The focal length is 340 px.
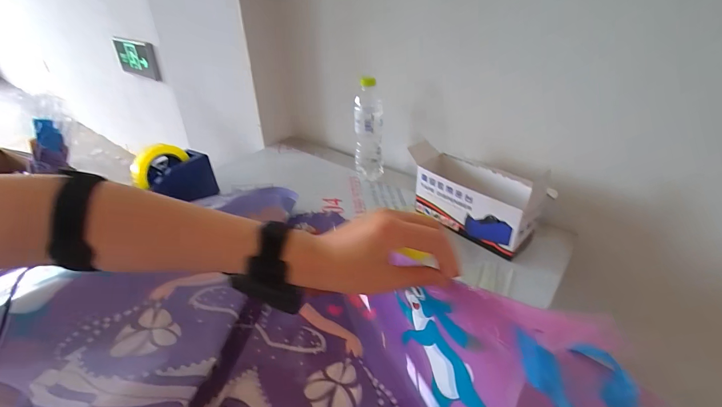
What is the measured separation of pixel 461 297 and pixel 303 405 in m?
0.224

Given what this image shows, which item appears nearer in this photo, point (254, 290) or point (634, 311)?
point (254, 290)

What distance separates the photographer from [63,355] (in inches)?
14.15

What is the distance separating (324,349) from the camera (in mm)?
440

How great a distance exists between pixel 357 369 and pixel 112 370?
0.259m

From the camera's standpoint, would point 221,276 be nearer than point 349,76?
Yes

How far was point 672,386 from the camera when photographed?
965mm

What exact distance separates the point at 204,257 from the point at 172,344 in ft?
0.557

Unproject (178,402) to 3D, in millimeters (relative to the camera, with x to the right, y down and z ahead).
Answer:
(-178, 194, 333)

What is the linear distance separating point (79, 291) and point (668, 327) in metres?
1.383

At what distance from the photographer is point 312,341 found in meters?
0.448

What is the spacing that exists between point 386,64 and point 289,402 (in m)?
0.547

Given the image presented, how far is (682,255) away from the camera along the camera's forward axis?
93.4 centimetres

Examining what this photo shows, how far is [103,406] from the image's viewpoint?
0.308 metres

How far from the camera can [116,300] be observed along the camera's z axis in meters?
0.426

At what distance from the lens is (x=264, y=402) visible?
37.7 cm

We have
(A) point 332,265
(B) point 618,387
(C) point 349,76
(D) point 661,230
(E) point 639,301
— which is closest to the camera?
(A) point 332,265

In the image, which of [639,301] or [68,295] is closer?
[68,295]

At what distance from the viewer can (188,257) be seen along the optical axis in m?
0.283

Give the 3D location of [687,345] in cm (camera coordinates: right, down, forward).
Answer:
(91.3, 39.7, 95.6)

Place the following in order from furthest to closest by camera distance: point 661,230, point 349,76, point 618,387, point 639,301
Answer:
point 639,301 → point 661,230 → point 349,76 → point 618,387

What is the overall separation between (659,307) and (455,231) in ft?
2.723

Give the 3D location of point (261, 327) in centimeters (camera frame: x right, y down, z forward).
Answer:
(-13.3, 16.5, 45.5)
